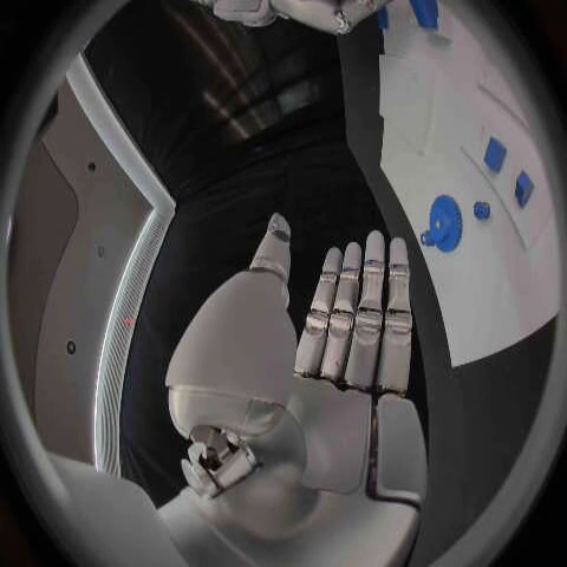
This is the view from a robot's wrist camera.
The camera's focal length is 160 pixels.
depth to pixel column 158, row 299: 121.9 centimetres
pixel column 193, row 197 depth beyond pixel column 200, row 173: 20.0 centimetres
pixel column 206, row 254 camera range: 110.9 centimetres
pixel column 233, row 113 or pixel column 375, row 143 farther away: pixel column 233, row 113
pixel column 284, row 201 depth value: 97.6 centimetres
